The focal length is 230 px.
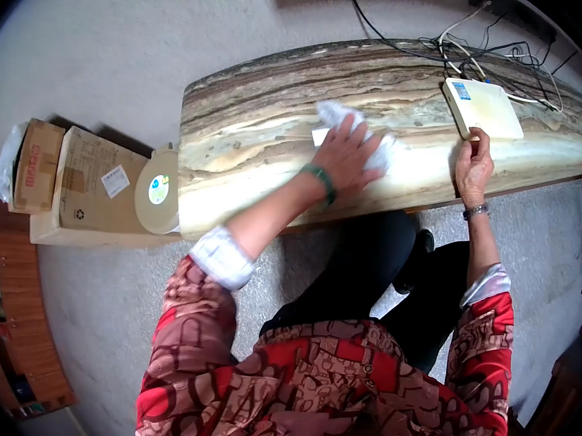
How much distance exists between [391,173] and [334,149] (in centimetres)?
10.9

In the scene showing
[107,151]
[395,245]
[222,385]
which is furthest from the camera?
[107,151]

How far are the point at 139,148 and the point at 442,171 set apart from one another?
84.8 cm

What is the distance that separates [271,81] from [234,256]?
1.198 ft

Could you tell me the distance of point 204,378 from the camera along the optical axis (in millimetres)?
137

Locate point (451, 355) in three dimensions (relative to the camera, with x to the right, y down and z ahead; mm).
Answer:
(241, 206, 222)

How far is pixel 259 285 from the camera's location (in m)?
0.818

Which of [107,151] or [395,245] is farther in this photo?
[107,151]

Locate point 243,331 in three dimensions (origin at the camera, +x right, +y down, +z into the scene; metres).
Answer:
(-0.193, 0.467, 0.824)

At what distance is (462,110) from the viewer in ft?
0.948

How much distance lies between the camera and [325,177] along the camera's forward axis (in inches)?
11.43

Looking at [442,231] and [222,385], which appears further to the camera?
[442,231]

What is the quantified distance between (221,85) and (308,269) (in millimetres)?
660

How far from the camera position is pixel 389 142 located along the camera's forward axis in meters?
0.327

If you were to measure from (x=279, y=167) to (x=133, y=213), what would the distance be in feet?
1.834

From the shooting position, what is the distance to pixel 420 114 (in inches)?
13.37

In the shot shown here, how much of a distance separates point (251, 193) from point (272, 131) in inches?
4.82

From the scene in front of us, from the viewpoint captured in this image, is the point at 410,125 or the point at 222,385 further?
the point at 410,125

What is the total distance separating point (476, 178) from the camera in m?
0.260

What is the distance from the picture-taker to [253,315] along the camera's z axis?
81.4 centimetres

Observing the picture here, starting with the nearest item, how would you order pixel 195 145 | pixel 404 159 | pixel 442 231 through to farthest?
pixel 404 159, pixel 195 145, pixel 442 231

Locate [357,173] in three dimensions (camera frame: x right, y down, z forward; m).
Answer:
(0.096, -0.064, 0.310)

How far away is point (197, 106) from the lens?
43.5cm
